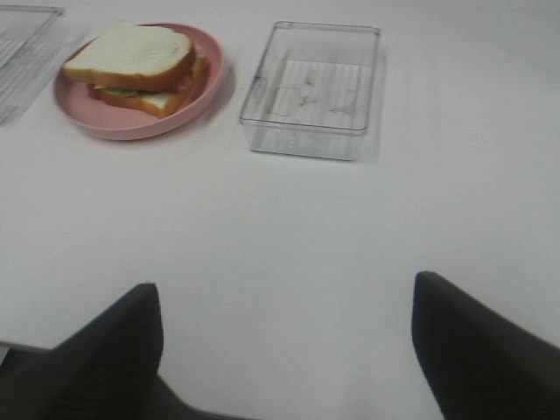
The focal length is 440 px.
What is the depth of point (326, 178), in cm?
45.4
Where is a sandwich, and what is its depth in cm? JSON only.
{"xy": [146, 69], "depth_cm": 49.0}
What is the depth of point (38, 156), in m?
0.493
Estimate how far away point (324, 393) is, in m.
0.321
